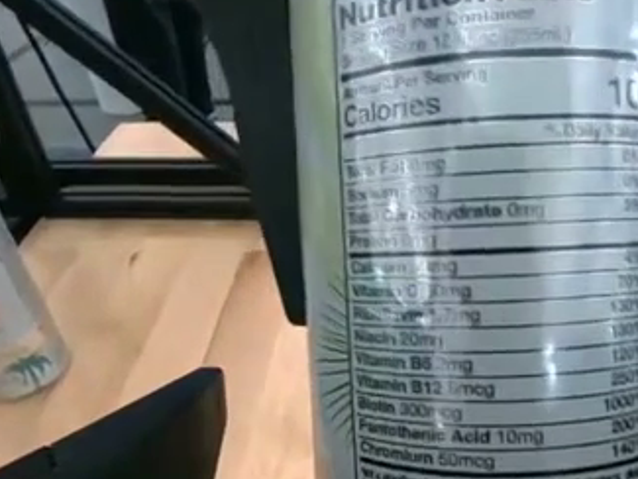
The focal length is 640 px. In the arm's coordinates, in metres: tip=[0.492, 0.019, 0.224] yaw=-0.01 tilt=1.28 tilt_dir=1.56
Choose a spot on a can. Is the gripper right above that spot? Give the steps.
Can: at (499, 277)
Where the gripper would land: (445, 388)
Error right in the image ≈ 0.004 m
Error up in the image ≈ -0.015 m (as if seen from straight overhead; perspective puts the point's pixel above the landing spot)
Image right, in the arm's axes = (cos(yaw), sin(yaw)) = (cos(-0.01), sin(-0.01)) = (1.000, -0.010)
Image up, in the arm's axes = (-sin(yaw), cos(yaw)) = (0.010, 1.000)
Move = error right × image right + error up × image up = 0.004 × (1.000, -0.010) + (-0.015) × (0.010, 1.000) = (0.004, -0.015) m
Target = tip + move = (0.492, 0.019) + (0.004, -0.015) = (0.496, 0.004) m
Length of the move = √(0.004² + (-0.015)²) = 0.016 m
Lined up (within 0.02 m)? 0.016 < 0.02, so yes
